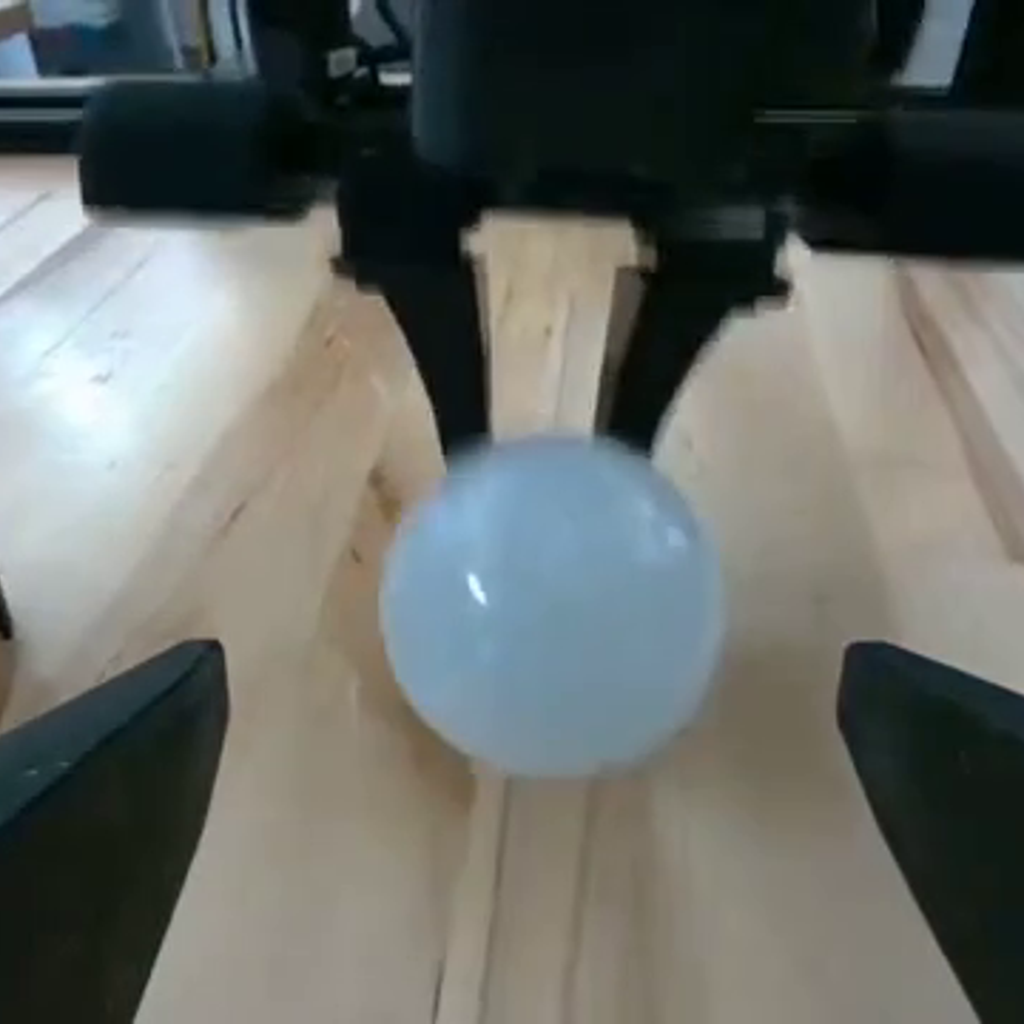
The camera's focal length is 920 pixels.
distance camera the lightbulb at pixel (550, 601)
0.151 m.

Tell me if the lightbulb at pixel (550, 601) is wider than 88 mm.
No.

